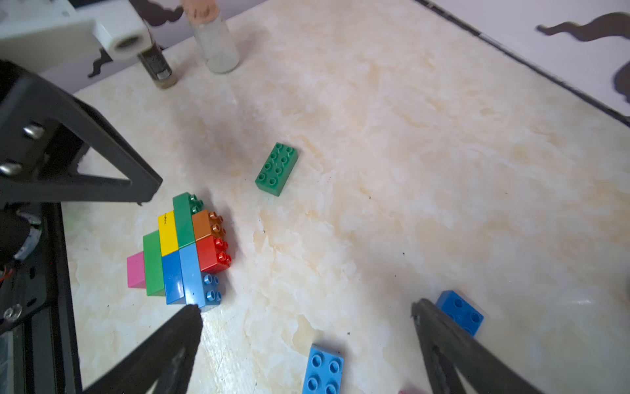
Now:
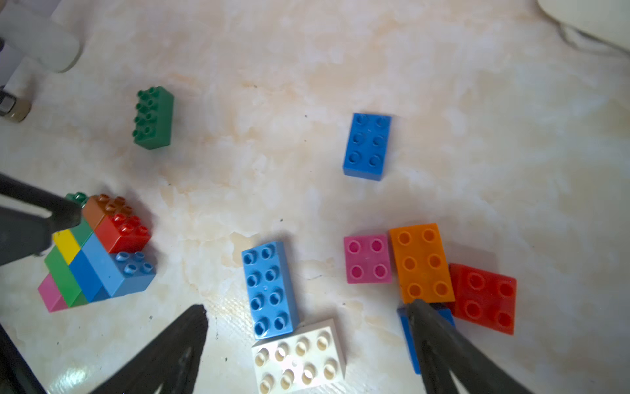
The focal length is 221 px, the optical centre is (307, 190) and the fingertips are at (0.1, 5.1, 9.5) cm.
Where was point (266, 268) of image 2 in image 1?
[327, 379]
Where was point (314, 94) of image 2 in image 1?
[417, 240]
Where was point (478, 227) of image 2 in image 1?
out of view
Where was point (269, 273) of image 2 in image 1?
[329, 389]
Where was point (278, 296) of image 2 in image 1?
out of view
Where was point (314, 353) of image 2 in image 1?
out of view
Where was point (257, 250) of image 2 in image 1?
[325, 356]
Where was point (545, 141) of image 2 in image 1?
out of view
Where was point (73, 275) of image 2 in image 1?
[162, 269]
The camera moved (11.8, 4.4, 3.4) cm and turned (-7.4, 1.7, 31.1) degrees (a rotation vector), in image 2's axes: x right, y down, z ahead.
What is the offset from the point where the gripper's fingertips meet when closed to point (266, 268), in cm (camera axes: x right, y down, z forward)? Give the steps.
Match in image 1: (327, 379)
Lens distortion: small
Corrected for the turn = (327, 379) rotated by (7.4, -1.7, -31.1) degrees = (398, 303)
Shift in x = 398 - 266 = 132 px
Pixels from centre = 398 - 307 = 91 px
Depth = (focal length * move right - pixels from centre * move ahead) / shift = (221 * 11.8 - 91 * 3.4) / 132 = (2607.8 - 309.4) / 132 = 2298.4 / 132 = 17.4 cm
Right of the camera: about -3.3 cm
Down from the camera: about 5.7 cm
From the fingertips = (right, down, depth) - fingertips = (-3.3, 5.7, 17.4) - (0.1, 5.1, 9.5) = (-3.4, 0.6, 7.9) cm
Between the fingers? no
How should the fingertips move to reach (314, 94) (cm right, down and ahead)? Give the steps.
Match in image 1: (417, 240)
Lens distortion: small
Corrected for the turn = (417, 240) rotated by (7.4, -1.7, -31.1) degrees = (411, 151)
Shift in x = 411 - 314 = 97 px
Pixels from centre = 411 - 307 = 104 px
Depth = (focal length * move right - pixels from centre * move ahead) / shift = (221 * 11.8 - 104 * 3.4) / 97 = (2607.8 - 353.6) / 97 = 2254.2 / 97 = 23.2 cm
Right of the camera: about 0.7 cm
Down from the camera: about -9.4 cm
From the fingertips = (right, down, depth) - fingertips = (0.7, -9.4, 23.2) - (0.1, 5.1, 9.5) = (0.6, -14.5, 13.7) cm
Between the fingers? no
